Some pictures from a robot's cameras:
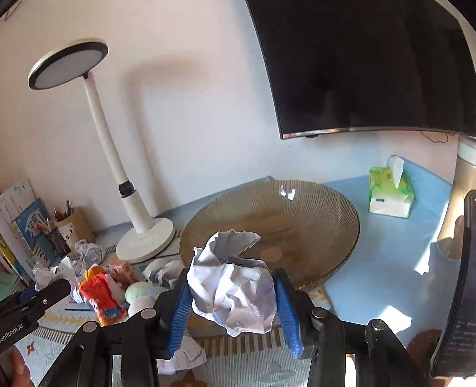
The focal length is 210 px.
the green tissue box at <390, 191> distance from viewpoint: 32.1 cm
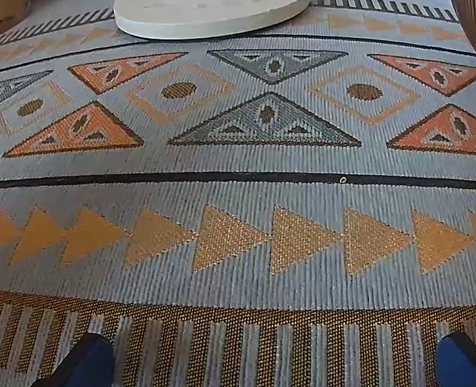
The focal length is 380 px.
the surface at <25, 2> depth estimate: 33.7 cm
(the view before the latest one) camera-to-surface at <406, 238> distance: 27.2 cm
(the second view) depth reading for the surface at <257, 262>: 12.8 cm
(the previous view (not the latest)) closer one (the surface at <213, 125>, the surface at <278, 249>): the surface at <278, 249>
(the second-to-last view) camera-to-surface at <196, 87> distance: 40.9 cm
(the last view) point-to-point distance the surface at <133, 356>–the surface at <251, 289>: 4.4 cm
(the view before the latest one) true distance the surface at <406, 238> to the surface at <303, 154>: 30.7 cm
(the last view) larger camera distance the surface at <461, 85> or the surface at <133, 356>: the surface at <461, 85>
